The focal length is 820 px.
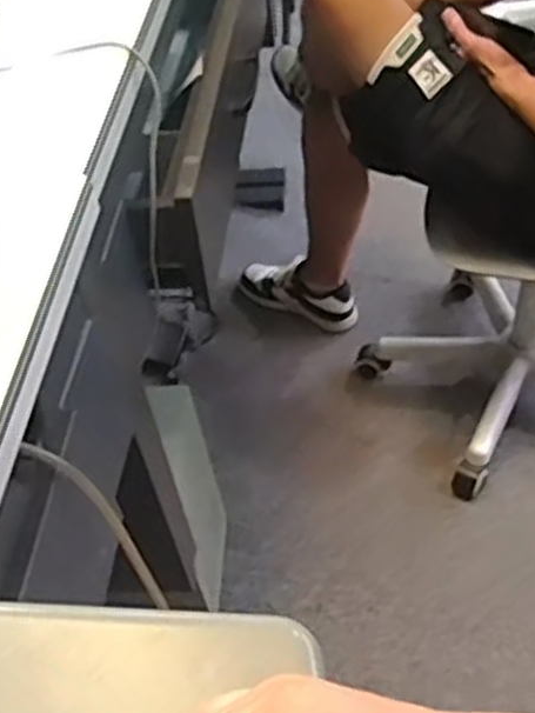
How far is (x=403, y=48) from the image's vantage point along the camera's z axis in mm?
1063

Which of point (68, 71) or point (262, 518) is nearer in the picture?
point (68, 71)

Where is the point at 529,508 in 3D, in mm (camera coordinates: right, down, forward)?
(432, 251, 1312)

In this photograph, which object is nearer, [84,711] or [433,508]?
[84,711]

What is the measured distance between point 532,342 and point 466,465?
29.9 cm

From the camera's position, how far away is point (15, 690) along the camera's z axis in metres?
0.290

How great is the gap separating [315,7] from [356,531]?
0.764 meters

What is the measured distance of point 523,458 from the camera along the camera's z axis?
1376 millimetres

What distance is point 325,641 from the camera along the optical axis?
121.2cm

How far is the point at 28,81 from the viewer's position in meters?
0.623

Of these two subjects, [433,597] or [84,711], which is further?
[433,597]

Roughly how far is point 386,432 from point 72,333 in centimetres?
95.2

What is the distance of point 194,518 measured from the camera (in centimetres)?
115.7

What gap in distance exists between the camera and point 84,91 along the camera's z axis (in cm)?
60.7

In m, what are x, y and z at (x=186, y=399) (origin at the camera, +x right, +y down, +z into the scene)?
(-0.110, 0.061, 1.117)

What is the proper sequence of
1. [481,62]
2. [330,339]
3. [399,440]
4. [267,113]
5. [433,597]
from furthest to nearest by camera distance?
[267,113] > [330,339] > [399,440] > [433,597] > [481,62]

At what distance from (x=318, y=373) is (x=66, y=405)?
111.8 centimetres

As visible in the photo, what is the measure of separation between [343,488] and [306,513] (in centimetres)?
7.7

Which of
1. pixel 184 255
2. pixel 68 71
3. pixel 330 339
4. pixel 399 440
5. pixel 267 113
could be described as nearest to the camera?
pixel 68 71

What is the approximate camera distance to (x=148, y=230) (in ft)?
2.256

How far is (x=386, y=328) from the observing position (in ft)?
5.446

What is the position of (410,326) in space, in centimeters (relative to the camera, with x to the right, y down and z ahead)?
(29.0, -5.7, 165.2)

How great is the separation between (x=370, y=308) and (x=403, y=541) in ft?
1.855
